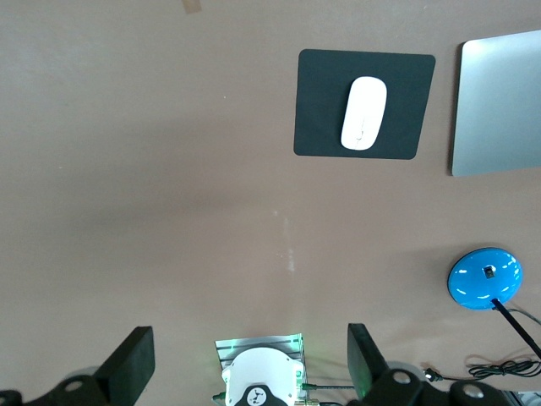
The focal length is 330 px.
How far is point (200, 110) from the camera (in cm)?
51.7
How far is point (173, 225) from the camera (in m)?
0.60
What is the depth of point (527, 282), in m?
0.66
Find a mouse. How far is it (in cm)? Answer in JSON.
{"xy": [367, 101], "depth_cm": 49.9}
